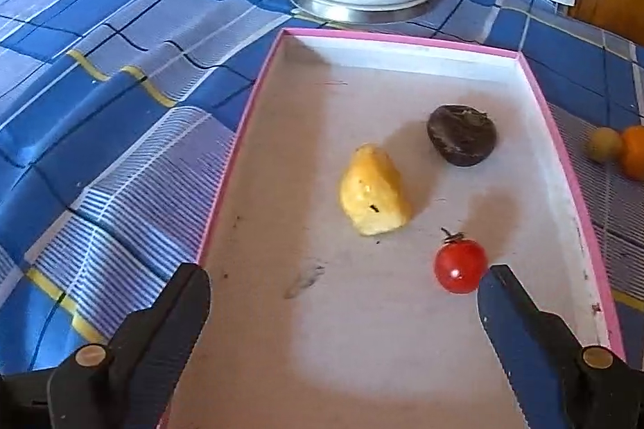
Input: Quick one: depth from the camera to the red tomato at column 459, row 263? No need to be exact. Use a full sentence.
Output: The distance from the camera to the red tomato at column 459, row 263 is 184 mm.
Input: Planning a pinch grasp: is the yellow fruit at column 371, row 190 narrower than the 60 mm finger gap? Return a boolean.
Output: True
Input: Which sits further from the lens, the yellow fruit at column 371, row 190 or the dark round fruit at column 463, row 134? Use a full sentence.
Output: Of the dark round fruit at column 463, row 134 and the yellow fruit at column 371, row 190, the one sitting further away is the dark round fruit.
